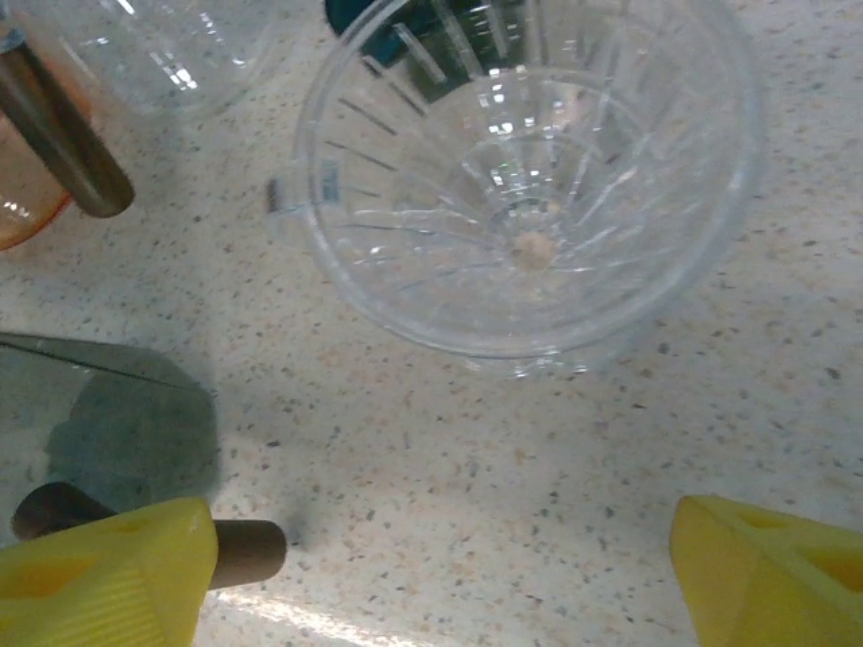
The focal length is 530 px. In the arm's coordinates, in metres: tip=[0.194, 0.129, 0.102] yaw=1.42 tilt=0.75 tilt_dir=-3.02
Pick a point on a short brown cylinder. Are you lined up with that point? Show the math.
Short brown cylinder: pixel (243, 553)
Going straight down, the gripper lands at: (507, 497)
Error right in the picture ≈ -0.079 m
Error up in the picture ≈ -0.015 m
Picture right, in the arm's axes = (cos(yaw), sin(yaw)) = (cos(1.42), sin(1.42)) = (0.150, 0.989)
Picture up, in the arm's axes = (-sin(yaw), cos(yaw)) = (-0.989, 0.150)
Move = error right × picture right + error up × picture up = -0.079 × (0.150, 0.989) + (-0.015) × (-0.989, 0.150) = (0.003, -0.080) m
New position = tip + move = (0.194, 0.129) + (0.003, -0.080) = (0.197, 0.049) m
Length of the move = √(0.003² + (-0.080)²) = 0.080 m
Lined up (within 0.02 m)? 0.080 ≥ 0.02, so no
